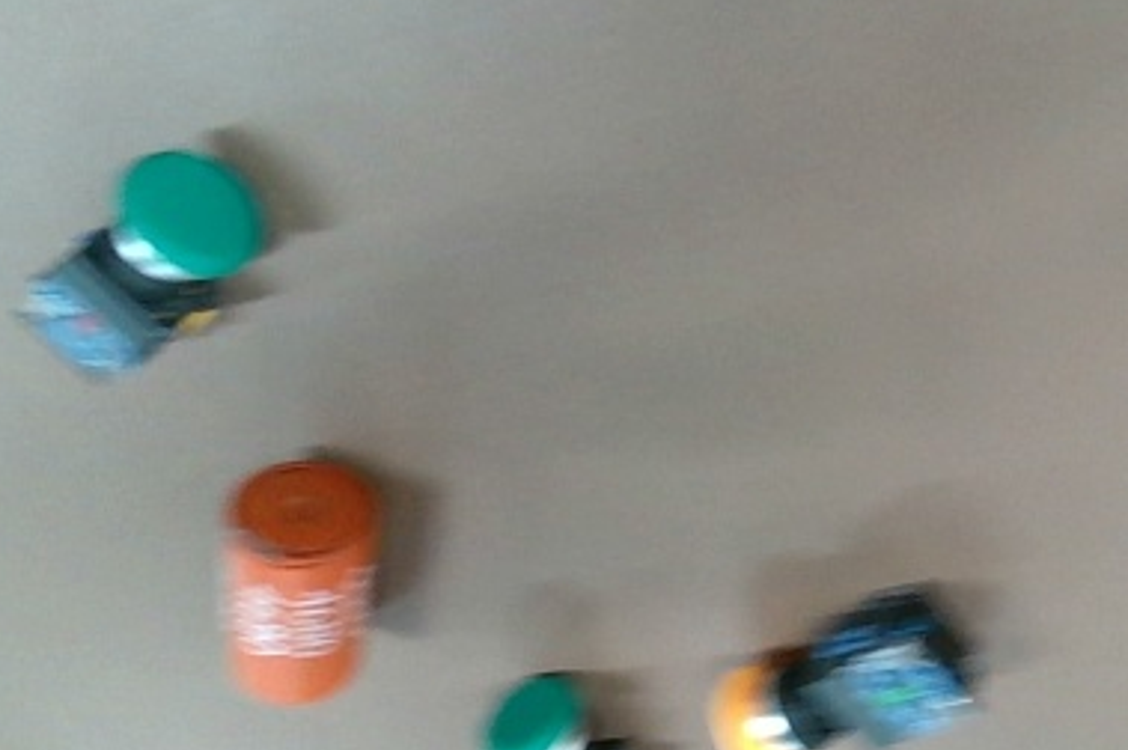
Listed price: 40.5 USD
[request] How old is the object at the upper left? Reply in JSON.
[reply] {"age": null, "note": "can't tell from the photo"}
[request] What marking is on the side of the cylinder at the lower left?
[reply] White, blurry text-like markings
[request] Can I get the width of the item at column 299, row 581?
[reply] 4.7 centimetres.
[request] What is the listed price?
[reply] 40.5 USD
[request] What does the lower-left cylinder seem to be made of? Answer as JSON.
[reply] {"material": "probably plastic"}
